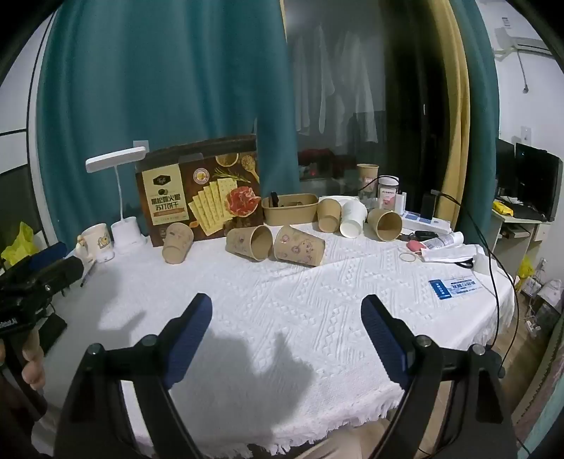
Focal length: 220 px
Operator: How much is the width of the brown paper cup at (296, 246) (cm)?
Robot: About 6.0 centimetres
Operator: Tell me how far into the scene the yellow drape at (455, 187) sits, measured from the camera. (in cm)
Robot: About 74.4 centimetres
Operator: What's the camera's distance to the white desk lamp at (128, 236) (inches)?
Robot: About 21.0 inches
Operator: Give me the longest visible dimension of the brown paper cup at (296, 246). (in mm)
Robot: About 95 millimetres
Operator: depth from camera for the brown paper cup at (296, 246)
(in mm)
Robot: About 408 millimetres
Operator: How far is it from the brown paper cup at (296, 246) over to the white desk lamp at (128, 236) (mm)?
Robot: About 515 millimetres
